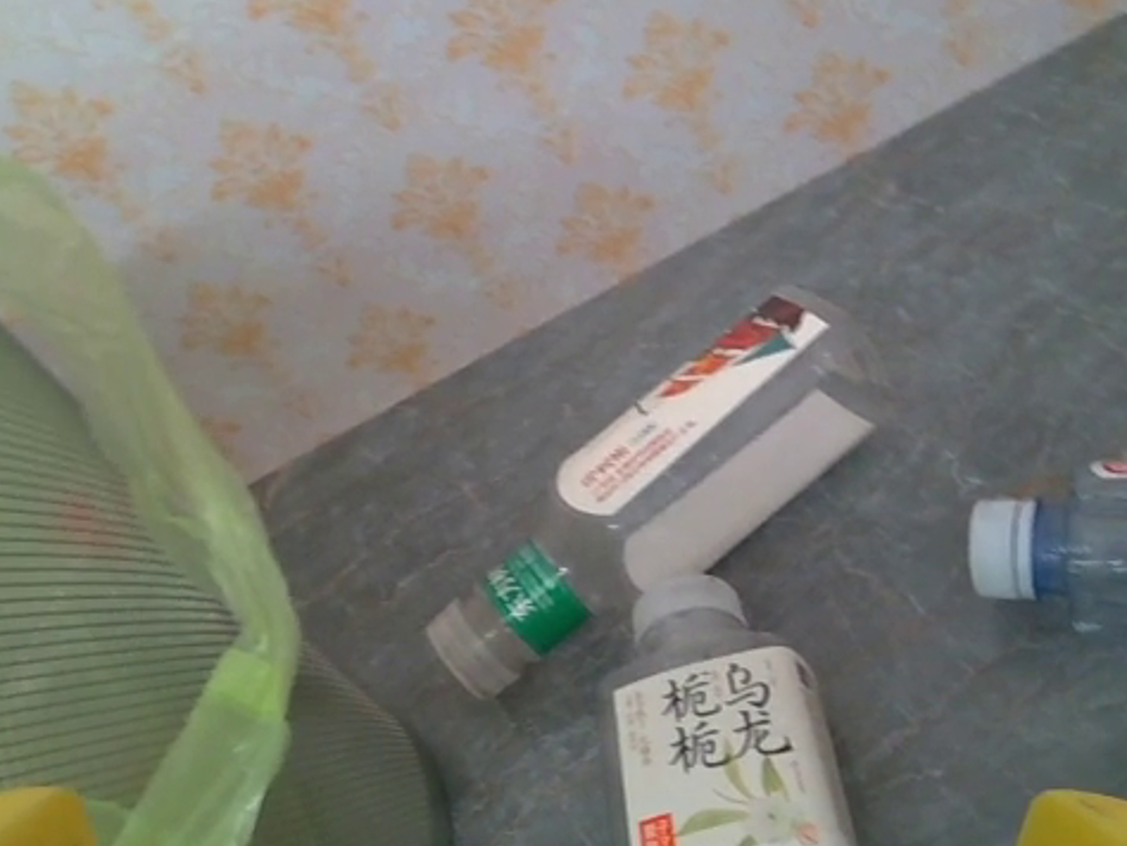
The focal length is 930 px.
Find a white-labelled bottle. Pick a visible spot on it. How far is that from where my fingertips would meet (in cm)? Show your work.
Where the fingertips would meet: at (555, 833), depth ≈ 9.3 cm
White-labelled bottle: at (771, 407), depth ≈ 35.4 cm
Ahead = object depth - fingertip depth = 35.4 - 9.3 = 26.1 cm
Right of the fingertips ≈ 8.3 cm
Down from the fingertips ≈ -6.4 cm
Distance = √(ahead² + right² + down²) = √(26.1² + 8.3² + (-6.4)²) = 28.1 cm
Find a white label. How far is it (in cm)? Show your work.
Location: (735, 825)
Edges: (626, 809), (824, 767)
Size in pixels = √((824 - 626)² + (809 - 767)²) = 202 px
True size ≈ 5.9 cm
Depth = focal length × true size / size in pixels = 930 × 5.9 / 202 = 27.2 cm
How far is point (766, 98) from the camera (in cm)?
49.8
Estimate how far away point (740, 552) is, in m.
0.384
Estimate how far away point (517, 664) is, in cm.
36.8
